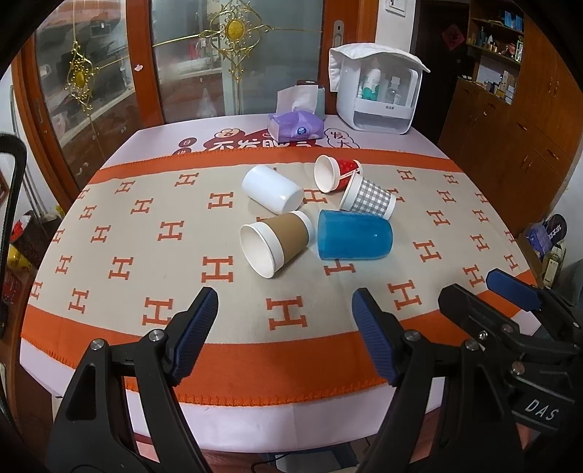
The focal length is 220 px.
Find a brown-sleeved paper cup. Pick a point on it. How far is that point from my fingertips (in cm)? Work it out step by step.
Where the fingertips would meet: at (285, 287), depth ≈ 13.1 cm
Brown-sleeved paper cup: at (270, 242), depth ≈ 26.7 cm
Ahead = object depth − fingertip depth = 26.7 − 13.1 = 13.6 cm
Right of the fingertips ≈ -1.9 cm
Down from the fingertips ≈ -2.0 cm
Straight-line distance = √(ahead² + right² + down²) = √(13.6² + (-1.9)² + (-2.0)²) = 13.9 cm
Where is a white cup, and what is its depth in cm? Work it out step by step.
Pixel: (264, 184)
Edges: (247, 173), (298, 207)
Apparent size = √((298 − 247)² + (207 − 173)²) = 61 px
Real size ≈ 10.7 cm
Distance = focal length × real size ÷ apparent size = 220 × 10.7 ÷ 61 = 38.6 cm
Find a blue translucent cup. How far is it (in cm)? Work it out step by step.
Pixel: (347, 235)
Edges: (354, 259), (355, 213)
Apparent size = √((355 − 354)² + (259 − 213)²) = 46 px
Real size ≈ 6.7 cm
Distance = focal length × real size ÷ apparent size = 220 × 6.7 ÷ 46 = 32.0 cm
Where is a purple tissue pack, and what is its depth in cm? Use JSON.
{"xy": [298, 125], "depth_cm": 56.0}
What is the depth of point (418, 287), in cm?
29.6
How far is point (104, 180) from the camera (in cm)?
46.3
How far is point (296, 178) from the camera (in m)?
0.465
